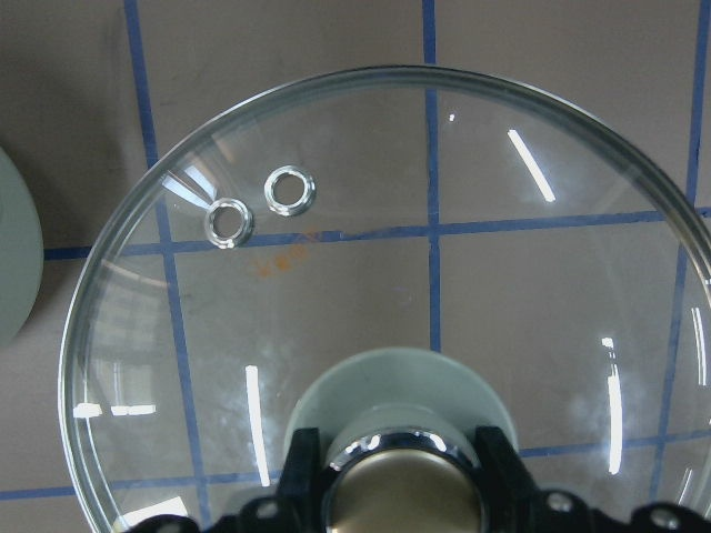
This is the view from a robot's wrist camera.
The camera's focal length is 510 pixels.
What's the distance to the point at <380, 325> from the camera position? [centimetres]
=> 47.0 centimetres
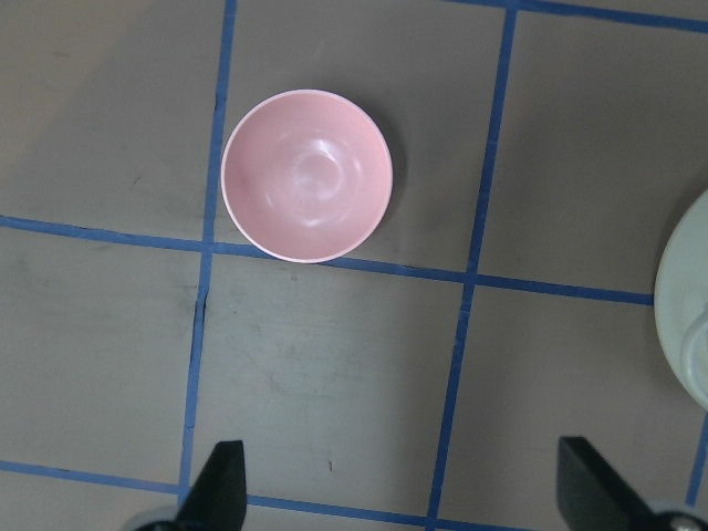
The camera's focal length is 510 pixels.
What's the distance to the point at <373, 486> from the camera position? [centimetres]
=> 48.8 centimetres
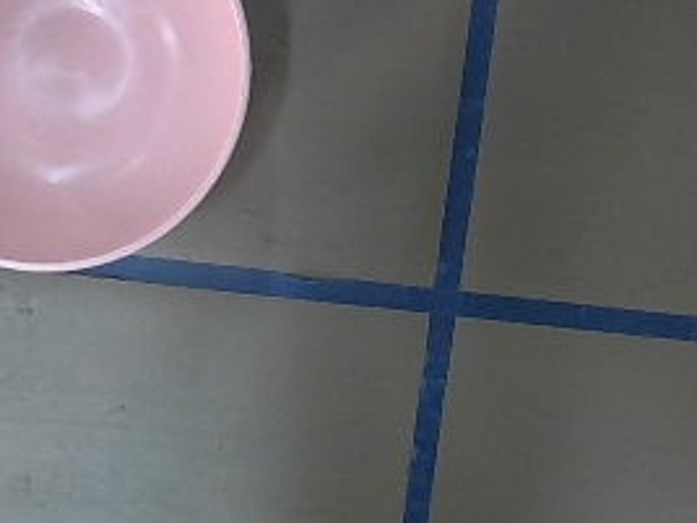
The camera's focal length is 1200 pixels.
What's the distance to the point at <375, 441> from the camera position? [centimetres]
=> 46.8 centimetres
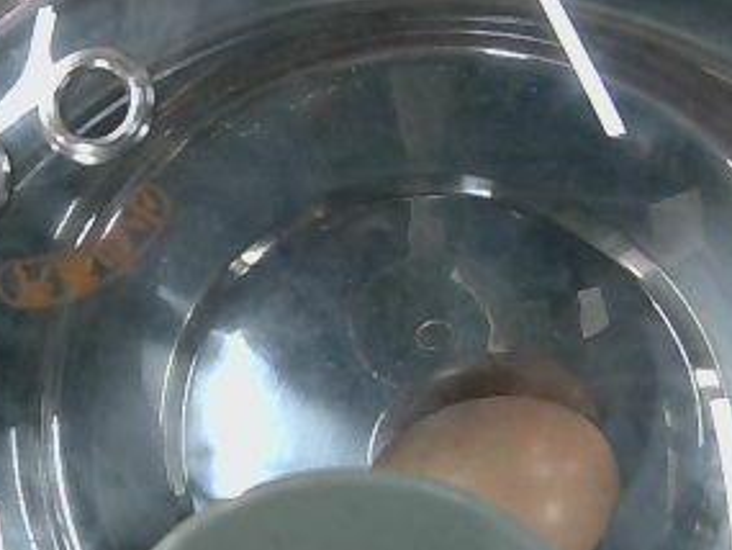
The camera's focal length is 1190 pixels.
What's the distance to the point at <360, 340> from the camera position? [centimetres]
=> 24.9 centimetres
